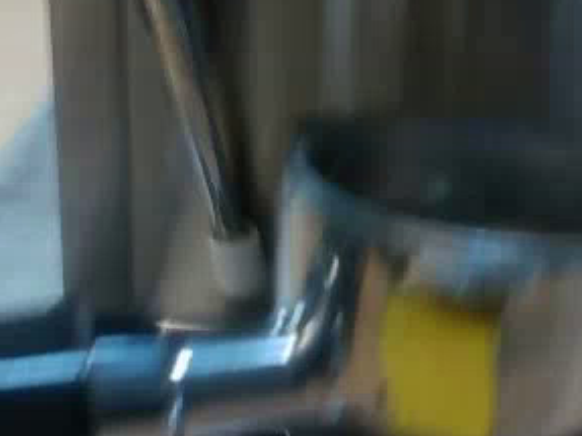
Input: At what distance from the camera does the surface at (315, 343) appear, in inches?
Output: about 7.9 inches
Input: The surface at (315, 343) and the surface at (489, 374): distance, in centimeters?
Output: about 2.9 centimeters
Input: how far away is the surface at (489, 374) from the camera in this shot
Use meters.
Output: about 0.191 meters
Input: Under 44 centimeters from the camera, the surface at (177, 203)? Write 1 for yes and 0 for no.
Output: 1
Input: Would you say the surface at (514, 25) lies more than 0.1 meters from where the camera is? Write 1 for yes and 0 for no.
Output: 1
